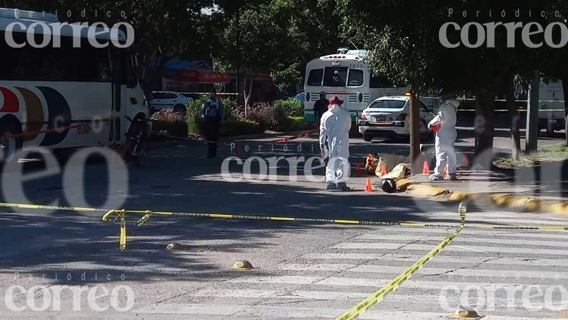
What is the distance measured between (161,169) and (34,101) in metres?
3.48

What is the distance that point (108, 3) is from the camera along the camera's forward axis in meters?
25.1

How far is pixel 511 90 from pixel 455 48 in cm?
414

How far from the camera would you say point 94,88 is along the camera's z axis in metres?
22.2

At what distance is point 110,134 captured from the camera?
22.8 metres

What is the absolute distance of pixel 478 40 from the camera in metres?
16.0

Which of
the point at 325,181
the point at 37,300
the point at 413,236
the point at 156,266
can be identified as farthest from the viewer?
the point at 325,181

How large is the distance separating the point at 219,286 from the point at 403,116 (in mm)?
22264

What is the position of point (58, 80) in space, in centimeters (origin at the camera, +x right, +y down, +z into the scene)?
(-575, -202, 2108)

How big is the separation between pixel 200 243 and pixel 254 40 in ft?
92.9

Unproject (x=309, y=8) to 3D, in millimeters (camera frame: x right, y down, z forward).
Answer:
(1263, -7400, 40438)

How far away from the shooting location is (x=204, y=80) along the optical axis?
60.7 m

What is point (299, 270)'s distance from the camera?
9258mm

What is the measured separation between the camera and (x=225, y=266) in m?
9.41

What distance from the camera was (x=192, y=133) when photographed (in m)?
30.7

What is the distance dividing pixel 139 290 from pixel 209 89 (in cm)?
5576

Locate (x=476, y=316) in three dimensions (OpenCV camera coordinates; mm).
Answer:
(1691, 1373, 7266)

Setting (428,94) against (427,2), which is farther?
(428,94)

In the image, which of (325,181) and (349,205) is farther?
(325,181)

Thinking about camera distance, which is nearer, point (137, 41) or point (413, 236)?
point (413, 236)

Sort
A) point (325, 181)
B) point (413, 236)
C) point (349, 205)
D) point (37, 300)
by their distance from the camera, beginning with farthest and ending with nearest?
1. point (325, 181)
2. point (349, 205)
3. point (413, 236)
4. point (37, 300)

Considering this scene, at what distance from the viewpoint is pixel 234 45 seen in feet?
122

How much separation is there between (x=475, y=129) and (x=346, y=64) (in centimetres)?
1443
